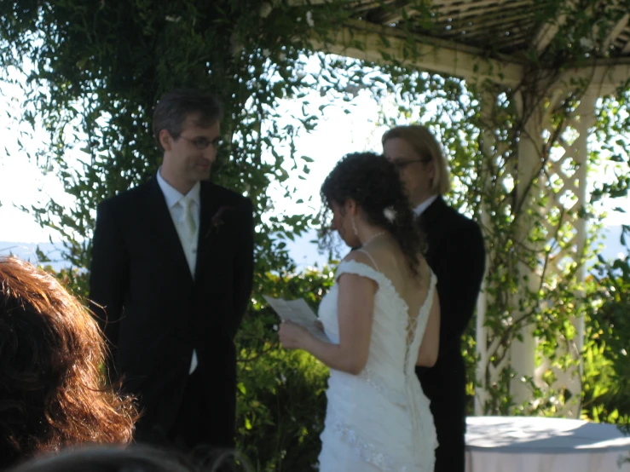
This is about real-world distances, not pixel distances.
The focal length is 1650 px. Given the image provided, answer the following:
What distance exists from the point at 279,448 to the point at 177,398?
433cm

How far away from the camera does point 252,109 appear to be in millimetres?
6761

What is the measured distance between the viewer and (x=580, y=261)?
10931mm

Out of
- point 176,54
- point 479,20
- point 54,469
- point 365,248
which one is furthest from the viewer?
point 479,20

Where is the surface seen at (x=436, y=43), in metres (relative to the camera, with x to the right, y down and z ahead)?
(0.73, -1.16, 9.93)

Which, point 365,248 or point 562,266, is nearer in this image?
point 365,248

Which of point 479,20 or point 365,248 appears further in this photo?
point 479,20

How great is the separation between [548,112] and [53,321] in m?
9.44

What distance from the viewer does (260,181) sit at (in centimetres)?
663

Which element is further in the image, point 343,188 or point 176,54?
point 176,54

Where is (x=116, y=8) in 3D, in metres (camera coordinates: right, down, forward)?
(-0.78, -0.89, 6.46)

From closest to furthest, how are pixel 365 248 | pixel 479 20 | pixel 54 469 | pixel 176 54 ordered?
pixel 54 469, pixel 365 248, pixel 176 54, pixel 479 20

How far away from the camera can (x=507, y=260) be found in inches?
431

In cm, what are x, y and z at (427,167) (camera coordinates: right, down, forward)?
(40, -24, 587)

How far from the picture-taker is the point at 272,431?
991 cm

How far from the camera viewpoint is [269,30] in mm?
6792

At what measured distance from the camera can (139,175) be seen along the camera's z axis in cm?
661

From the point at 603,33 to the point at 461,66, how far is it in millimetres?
2479

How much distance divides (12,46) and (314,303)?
12.2 ft

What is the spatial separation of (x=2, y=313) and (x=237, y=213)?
12.5 feet

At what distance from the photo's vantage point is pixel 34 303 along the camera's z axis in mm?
2059

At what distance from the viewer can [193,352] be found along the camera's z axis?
549 centimetres

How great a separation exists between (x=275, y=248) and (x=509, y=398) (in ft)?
13.7
